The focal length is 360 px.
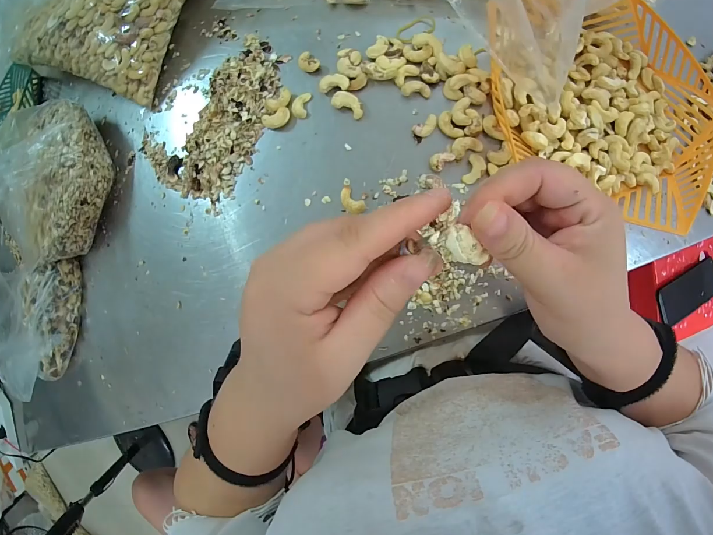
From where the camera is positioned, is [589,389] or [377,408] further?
[377,408]

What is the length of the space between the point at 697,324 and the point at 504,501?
67.1cm

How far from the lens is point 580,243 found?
4.91 inches

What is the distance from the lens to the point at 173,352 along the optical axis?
0.336 meters

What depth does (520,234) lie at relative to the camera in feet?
0.407

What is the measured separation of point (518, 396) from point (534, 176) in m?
0.144

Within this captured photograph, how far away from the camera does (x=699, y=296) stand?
1.402 feet

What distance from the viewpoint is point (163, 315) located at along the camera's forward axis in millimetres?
336

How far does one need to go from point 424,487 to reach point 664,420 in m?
0.190

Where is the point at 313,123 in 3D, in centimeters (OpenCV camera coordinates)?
(-4.3, -12.8, 30.2)

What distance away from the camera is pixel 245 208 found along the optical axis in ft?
1.033

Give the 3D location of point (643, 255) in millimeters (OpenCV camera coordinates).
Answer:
(271, -17, 263)

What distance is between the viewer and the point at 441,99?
0.287 meters

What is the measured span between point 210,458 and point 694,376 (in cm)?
34.4

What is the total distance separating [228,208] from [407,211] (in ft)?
0.768

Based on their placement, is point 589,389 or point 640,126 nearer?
point 589,389

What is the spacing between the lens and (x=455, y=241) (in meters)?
0.134

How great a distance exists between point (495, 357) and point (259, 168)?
26.7 cm

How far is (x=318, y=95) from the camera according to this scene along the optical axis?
11.79 inches

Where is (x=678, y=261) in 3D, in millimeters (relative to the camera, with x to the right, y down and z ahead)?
(561, -25, 445)
